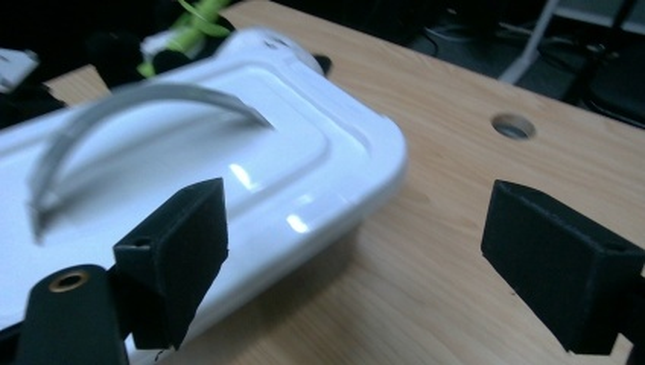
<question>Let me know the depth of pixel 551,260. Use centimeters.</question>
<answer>7 cm</answer>
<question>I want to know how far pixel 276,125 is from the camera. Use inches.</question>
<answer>8 in</answer>
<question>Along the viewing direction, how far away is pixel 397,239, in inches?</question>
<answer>12 in</answer>
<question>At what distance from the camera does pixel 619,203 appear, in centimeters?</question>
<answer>31 cm</answer>
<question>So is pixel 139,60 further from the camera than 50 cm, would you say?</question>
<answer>no</answer>
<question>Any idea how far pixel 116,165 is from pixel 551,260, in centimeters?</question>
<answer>20 cm</answer>
